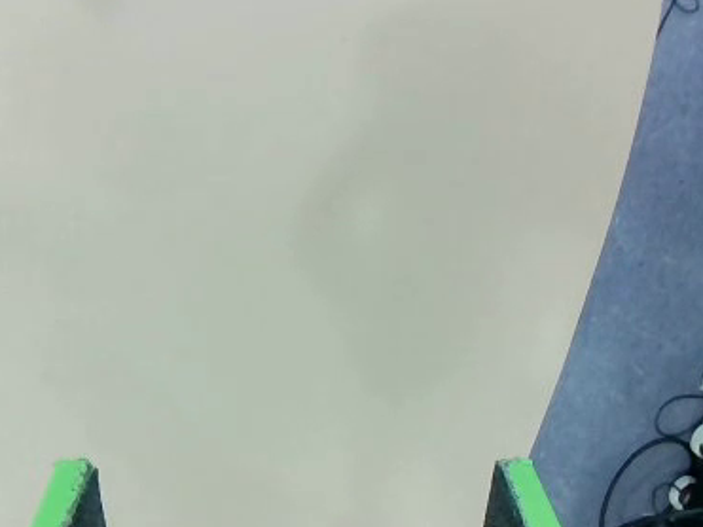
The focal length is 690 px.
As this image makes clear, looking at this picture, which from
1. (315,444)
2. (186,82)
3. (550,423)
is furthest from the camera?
(550,423)

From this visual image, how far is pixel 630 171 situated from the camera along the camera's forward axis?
138.5cm

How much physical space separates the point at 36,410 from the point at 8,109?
0.189 meters

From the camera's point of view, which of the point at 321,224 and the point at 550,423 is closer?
the point at 321,224

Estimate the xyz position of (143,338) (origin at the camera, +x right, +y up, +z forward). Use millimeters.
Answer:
(-125, -44, 399)

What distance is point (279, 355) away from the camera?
0.412 metres

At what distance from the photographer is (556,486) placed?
153.0 centimetres

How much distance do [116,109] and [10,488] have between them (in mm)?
261

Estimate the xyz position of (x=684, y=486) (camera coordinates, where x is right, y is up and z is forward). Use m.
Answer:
(0.830, -0.528, 1.503)

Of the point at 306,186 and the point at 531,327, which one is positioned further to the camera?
the point at 531,327

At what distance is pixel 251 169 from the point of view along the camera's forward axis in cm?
38.6

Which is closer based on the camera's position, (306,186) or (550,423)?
(306,186)

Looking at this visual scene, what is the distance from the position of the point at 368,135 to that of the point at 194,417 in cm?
20.1

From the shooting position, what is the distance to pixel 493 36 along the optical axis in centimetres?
38.7

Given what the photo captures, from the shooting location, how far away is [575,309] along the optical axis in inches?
16.95

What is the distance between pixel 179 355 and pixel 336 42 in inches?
8.09

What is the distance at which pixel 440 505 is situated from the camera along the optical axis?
45.1cm

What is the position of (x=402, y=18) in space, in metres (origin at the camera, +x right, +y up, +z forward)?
(0.031, 0.140, 0.378)

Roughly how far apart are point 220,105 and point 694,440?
1551mm

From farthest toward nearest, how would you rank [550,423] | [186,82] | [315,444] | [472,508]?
[550,423] > [472,508] > [315,444] > [186,82]

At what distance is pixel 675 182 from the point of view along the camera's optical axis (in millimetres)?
1401

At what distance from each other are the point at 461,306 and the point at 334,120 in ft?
0.445

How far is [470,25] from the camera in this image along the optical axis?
1.260 ft
